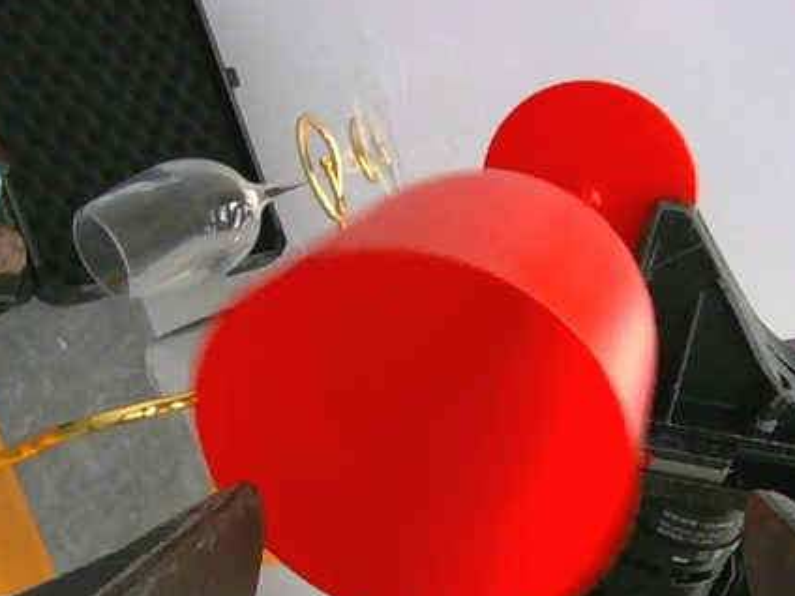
> hand lined up w/ the red cup near x=424, y=377 to within 1.6 centimetres?
No.
> What's the along-axis gap between the gripper tips and the red cup near x=424, y=377?
In the gripper's forward direction, the gap from the tips to the red cup near x=424, y=377 measures 0.6 centimetres.
